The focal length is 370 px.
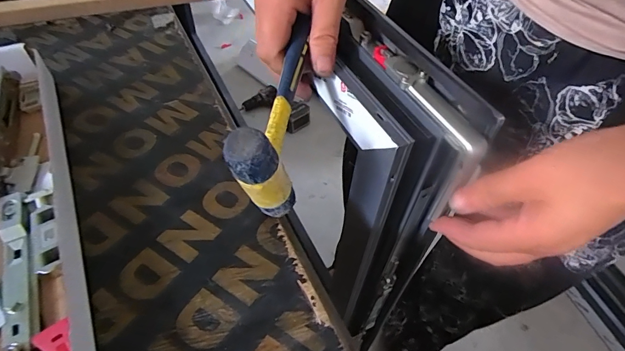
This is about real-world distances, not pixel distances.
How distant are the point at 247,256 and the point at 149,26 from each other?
33.5 centimetres

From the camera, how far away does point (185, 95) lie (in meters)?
0.365

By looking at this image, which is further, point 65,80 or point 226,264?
point 65,80

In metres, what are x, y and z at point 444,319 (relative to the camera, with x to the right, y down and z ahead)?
(0.269, 0.294, 0.724)

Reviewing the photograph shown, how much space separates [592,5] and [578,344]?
1.058 metres

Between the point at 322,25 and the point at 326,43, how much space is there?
0.042 ft

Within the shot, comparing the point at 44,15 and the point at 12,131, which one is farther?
the point at 44,15

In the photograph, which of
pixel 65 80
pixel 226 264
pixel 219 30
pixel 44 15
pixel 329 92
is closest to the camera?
pixel 226 264

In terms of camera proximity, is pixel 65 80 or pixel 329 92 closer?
pixel 329 92

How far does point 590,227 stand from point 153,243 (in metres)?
0.270

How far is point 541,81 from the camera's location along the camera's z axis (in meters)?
0.331

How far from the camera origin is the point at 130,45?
1.374 feet

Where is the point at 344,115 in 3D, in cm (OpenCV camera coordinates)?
(2.7, -4.8, 30.3)

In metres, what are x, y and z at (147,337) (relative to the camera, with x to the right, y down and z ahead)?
(-0.097, 0.096, 0.214)

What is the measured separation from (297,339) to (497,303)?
476 mm

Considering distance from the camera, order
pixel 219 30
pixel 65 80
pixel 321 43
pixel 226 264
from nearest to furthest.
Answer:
pixel 226 264
pixel 321 43
pixel 65 80
pixel 219 30

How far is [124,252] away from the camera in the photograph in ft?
0.821

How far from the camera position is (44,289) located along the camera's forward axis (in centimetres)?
22.5

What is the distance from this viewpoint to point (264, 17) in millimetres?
278

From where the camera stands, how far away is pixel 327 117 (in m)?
1.632

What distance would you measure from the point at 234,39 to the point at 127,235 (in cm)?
206.8

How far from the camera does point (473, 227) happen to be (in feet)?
0.825

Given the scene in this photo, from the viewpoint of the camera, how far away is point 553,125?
1.096ft
